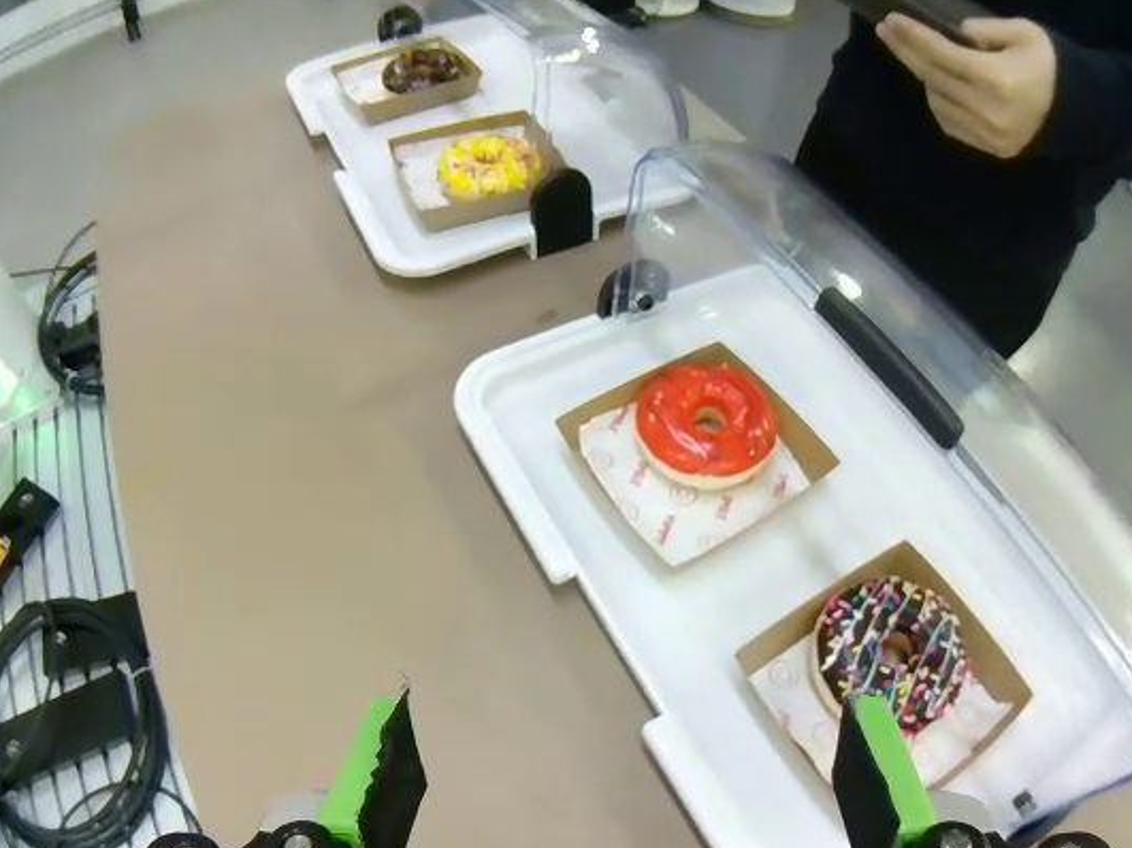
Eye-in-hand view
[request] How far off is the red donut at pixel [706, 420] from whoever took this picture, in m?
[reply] 0.517
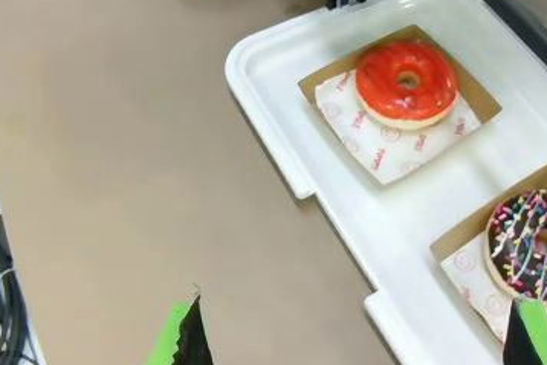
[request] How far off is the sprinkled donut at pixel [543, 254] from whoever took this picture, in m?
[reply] 0.413
